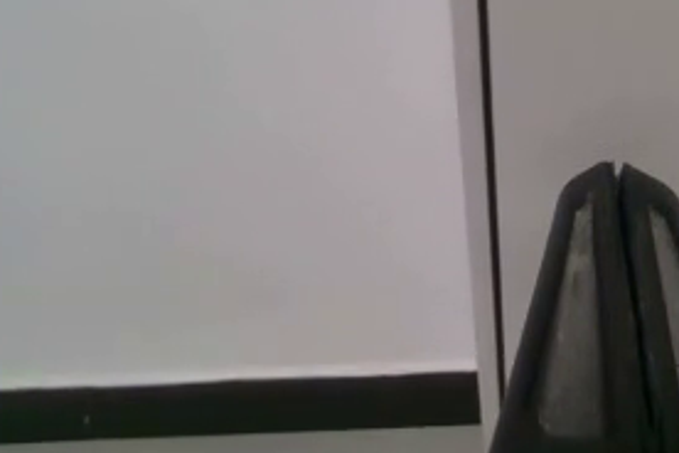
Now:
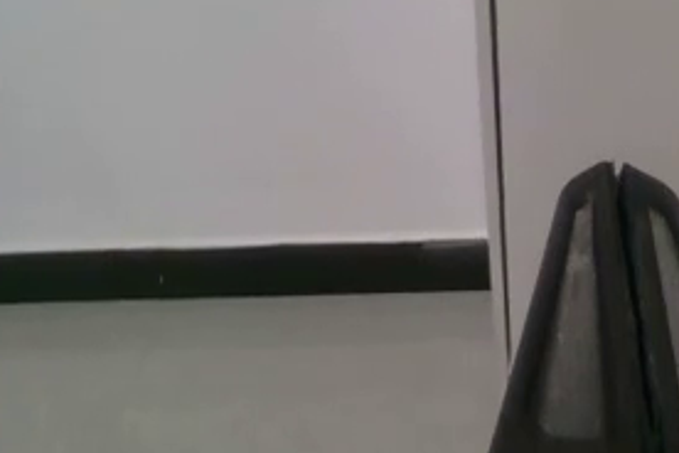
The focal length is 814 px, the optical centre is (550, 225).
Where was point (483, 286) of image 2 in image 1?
[473, 420]
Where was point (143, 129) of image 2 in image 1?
[52, 254]
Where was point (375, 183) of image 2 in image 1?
[344, 311]
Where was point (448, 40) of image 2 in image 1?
[432, 149]
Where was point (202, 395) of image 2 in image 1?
out of view
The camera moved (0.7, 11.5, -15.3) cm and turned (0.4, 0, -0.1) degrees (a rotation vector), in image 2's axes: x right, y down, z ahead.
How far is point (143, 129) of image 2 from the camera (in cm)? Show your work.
In image 1: (52, 254)
Lens distortion: small
Corrected for the turn = (52, 254) rotated by (-0.4, 0, 0.1) degrees = (52, 259)
Disparity in y = 259 - 129 = 130 px
Pixels from centre = 259 - 225 = 34 px
Depth = (focal length × move down - pixels from centre × move ahead) / disparity = (814 × 11.5 - 34 × (-15.3)) / 130 = (9361 - (-520.2)) / 130 = 9881.2 / 130 = 76.0 cm
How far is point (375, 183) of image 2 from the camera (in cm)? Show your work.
In image 1: (344, 311)
Lens distortion: small
Corrected for the turn = (344, 311) rotated by (-0.4, 0, 0.1) degrees = (344, 316)
Disparity in y = 316 - 183 = 133 px
Pixels from centre = 316 - 225 = 91 px
Depth = (focal length × move down - pixels from centre × move ahead) / disparity = (814 × 11.5 - 91 × (-15.3)) / 133 = (9361 - (-1392.3)) / 133 = 10753.3 / 133 = 80.9 cm
